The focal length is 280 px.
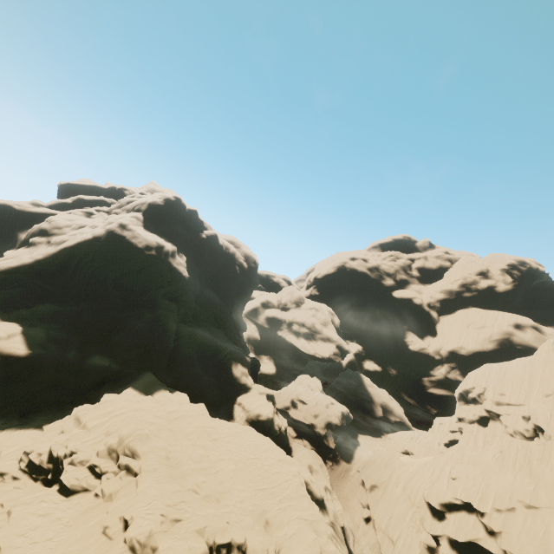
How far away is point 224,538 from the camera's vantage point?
1825 cm

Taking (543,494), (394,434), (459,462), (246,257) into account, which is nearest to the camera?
(543,494)

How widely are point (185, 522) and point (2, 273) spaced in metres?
35.2

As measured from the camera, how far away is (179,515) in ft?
58.3

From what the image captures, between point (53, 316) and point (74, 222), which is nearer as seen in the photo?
point (53, 316)

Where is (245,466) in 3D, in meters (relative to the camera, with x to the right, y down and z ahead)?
(-3.12, 18.81, 27.53)

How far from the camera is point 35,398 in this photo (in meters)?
27.6

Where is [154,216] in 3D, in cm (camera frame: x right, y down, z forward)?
(-2266, -1120, 5135)

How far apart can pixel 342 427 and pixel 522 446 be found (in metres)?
28.6

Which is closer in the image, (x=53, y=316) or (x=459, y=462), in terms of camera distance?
(x=53, y=316)

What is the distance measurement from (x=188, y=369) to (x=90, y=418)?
18.5 m

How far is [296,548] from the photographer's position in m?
21.5

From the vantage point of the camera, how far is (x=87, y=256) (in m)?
38.8

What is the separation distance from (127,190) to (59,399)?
46477 mm

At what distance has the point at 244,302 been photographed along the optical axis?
6897 centimetres

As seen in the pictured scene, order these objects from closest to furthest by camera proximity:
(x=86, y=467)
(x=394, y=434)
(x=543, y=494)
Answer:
(x=86, y=467), (x=543, y=494), (x=394, y=434)

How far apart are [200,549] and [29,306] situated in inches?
1289

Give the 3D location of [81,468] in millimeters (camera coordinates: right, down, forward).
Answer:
(-13732, 13493, 19455)

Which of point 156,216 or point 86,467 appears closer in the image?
point 86,467

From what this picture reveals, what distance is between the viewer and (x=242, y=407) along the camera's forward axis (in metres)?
41.7

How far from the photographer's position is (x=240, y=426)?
111ft

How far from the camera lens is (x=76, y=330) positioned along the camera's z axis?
34463 millimetres

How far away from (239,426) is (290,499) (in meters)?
10.0
